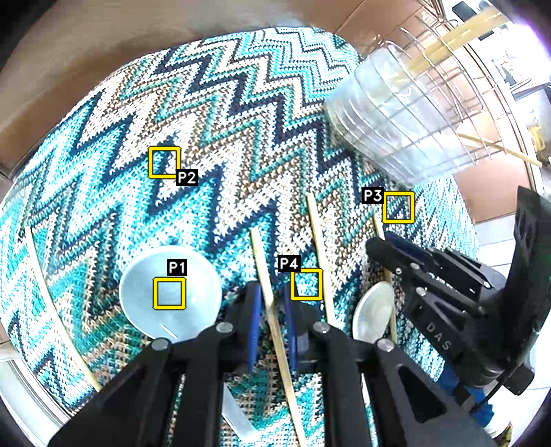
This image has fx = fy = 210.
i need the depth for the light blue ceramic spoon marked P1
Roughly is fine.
approximately 0.09 m
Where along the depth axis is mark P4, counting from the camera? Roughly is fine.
approximately 0.13 m
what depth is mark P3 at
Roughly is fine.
approximately 0.19 m
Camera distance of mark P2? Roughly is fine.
approximately 0.11 m
